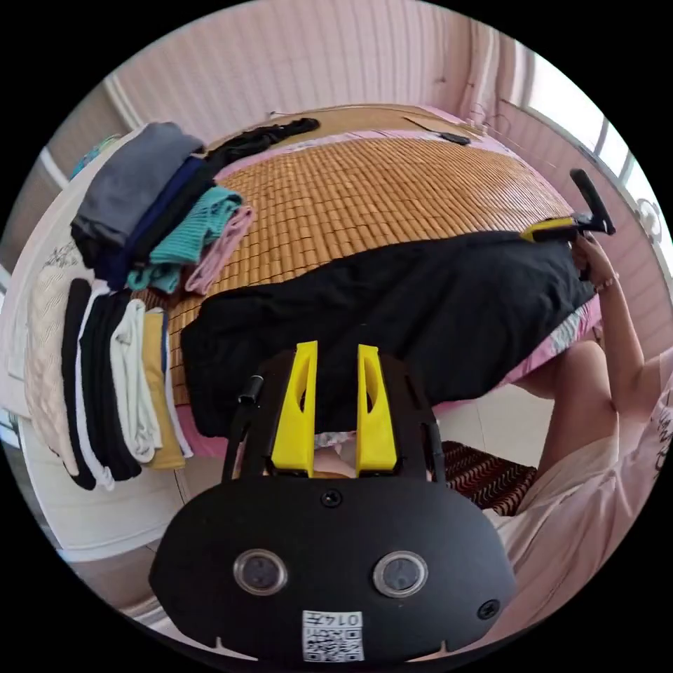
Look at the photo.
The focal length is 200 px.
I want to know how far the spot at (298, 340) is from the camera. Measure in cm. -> ~29.2 cm.
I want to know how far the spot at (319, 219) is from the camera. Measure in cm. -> ~39.3 cm.
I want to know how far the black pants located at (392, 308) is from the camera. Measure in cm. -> ~29.5 cm.
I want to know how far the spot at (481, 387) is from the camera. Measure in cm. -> ~26.7 cm.
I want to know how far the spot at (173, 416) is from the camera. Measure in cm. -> ~29.2 cm.
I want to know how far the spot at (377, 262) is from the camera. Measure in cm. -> ~32.6 cm.
